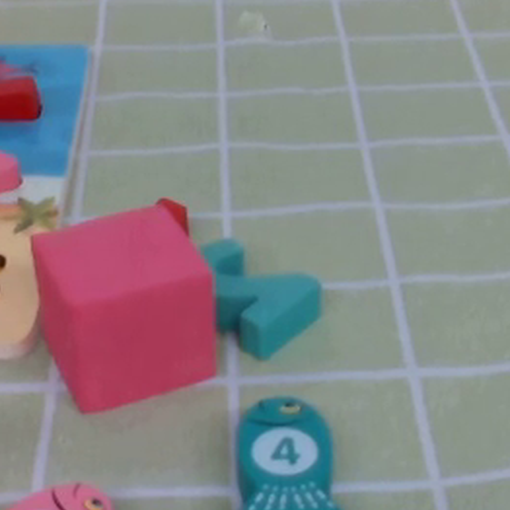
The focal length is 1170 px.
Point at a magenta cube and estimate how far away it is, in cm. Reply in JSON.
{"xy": [125, 279], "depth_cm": 29.0}
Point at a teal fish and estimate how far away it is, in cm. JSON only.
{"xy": [285, 450], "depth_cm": 27.8}
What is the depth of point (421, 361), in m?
0.324
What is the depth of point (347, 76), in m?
0.452
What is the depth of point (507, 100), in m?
0.437
